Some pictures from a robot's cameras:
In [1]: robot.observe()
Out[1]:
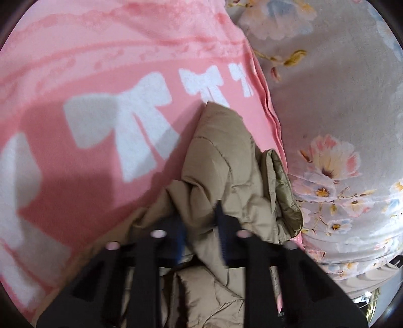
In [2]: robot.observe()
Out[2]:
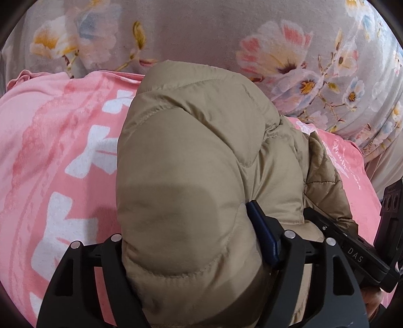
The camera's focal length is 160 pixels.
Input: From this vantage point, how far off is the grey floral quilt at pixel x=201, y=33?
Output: 9.2 inches.
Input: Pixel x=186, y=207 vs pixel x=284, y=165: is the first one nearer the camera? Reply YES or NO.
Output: YES.
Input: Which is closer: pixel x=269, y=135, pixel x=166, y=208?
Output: Pixel x=166, y=208.
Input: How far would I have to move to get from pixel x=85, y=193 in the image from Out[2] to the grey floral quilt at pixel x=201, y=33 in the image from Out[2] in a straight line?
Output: 13.8 inches.
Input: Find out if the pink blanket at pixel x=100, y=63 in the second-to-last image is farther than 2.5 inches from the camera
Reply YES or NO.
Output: YES.
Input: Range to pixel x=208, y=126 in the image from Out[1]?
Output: 6.5 inches.
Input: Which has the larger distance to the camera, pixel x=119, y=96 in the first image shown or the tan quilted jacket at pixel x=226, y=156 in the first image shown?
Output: The tan quilted jacket at pixel x=226, y=156 in the first image shown.
